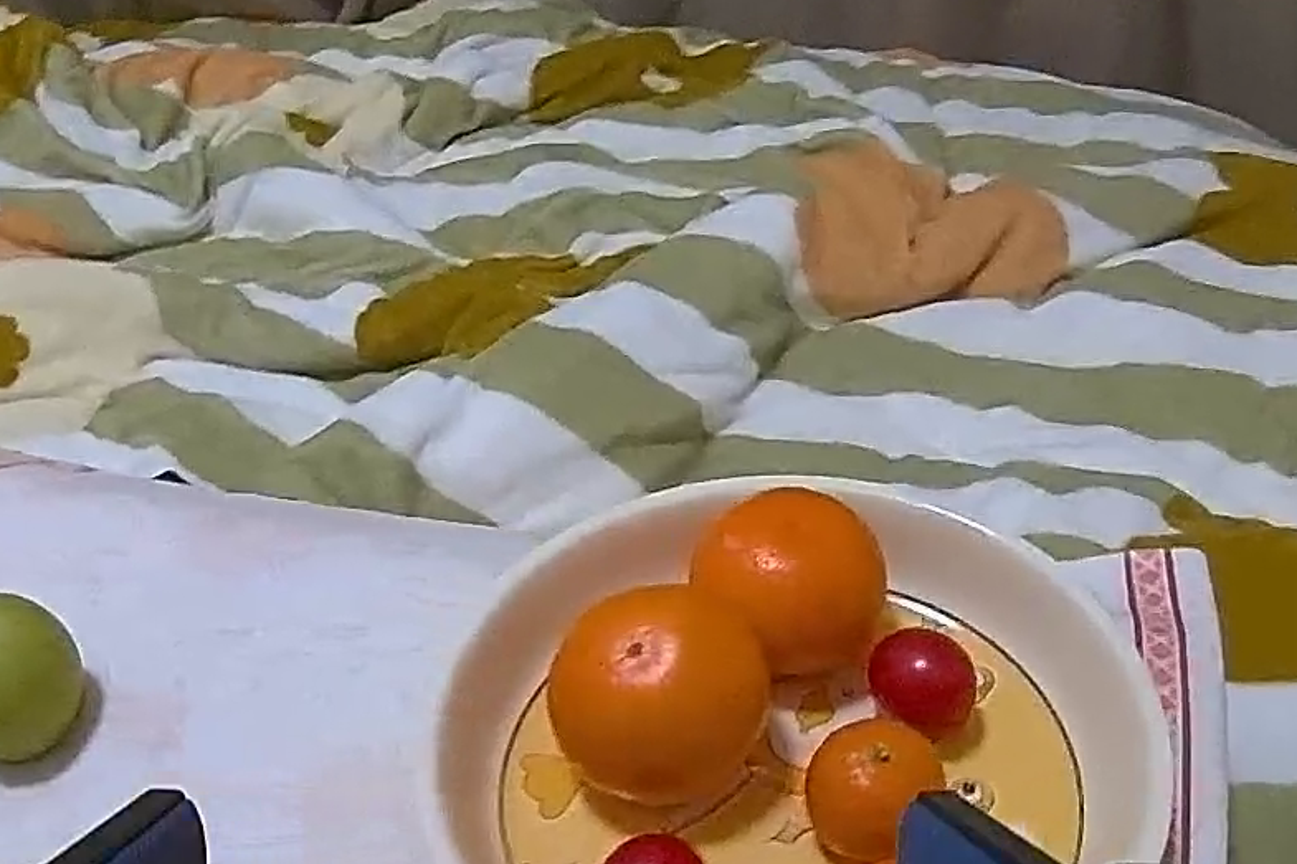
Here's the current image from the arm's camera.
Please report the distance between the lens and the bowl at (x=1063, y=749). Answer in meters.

0.324 meters, roughly.

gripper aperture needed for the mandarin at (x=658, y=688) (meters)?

Maybe 0.057 meters.

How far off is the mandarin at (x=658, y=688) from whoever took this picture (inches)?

Close to 12.0 inches.

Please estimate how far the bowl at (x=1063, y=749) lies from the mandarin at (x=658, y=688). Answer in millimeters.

It's about 122 millimeters.

